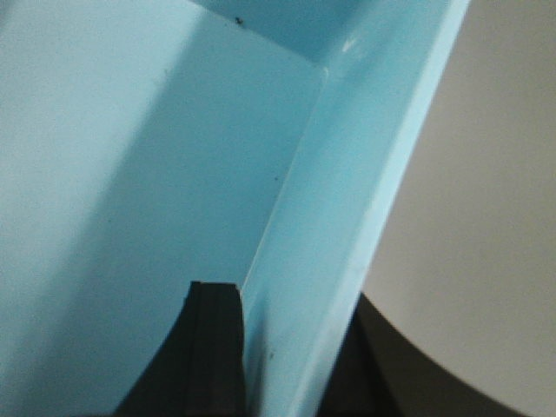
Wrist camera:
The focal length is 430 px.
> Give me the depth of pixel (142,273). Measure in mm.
162
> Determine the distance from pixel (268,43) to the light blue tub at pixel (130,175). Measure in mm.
78
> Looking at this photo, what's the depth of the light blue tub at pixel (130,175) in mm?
165
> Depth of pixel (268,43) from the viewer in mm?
179
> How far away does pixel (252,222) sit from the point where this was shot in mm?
171
